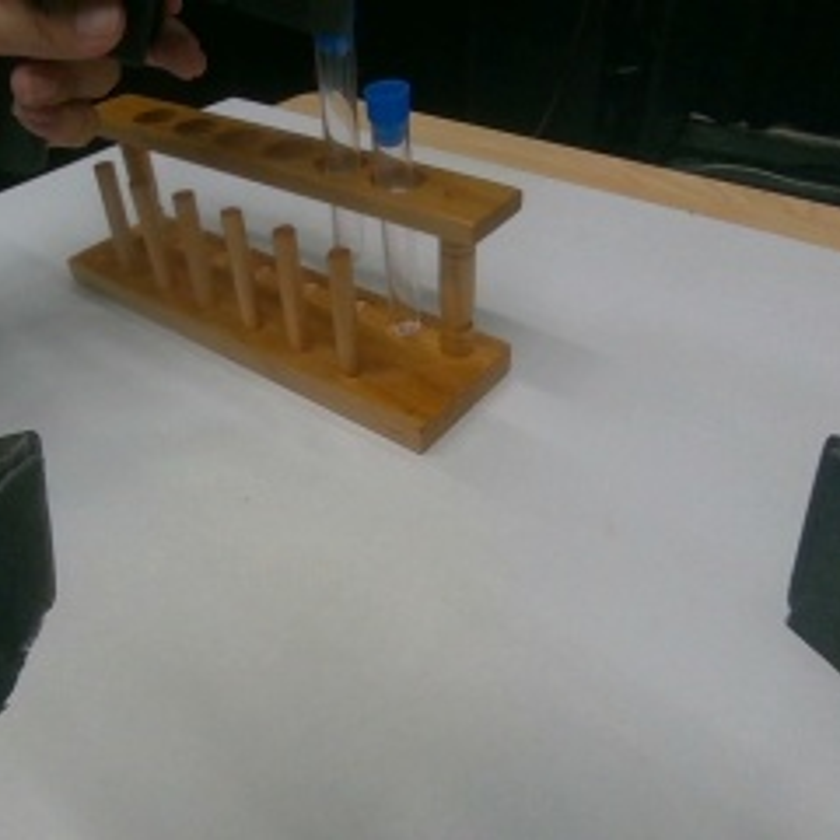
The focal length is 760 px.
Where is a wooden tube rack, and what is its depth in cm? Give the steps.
Position in the image: (421, 365)
Endpoints: (267, 376), (325, 145)
Size in pixels = √((325 − 267)² + (376 − 145)²) = 238 px
Actual size ≈ 10.2 cm
Distance = focal length × actual size / size in pixels = 760 × 10.2 / 238 = 32.6 cm
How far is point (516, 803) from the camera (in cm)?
19.9
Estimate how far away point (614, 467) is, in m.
0.290
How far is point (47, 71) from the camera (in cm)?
27.2
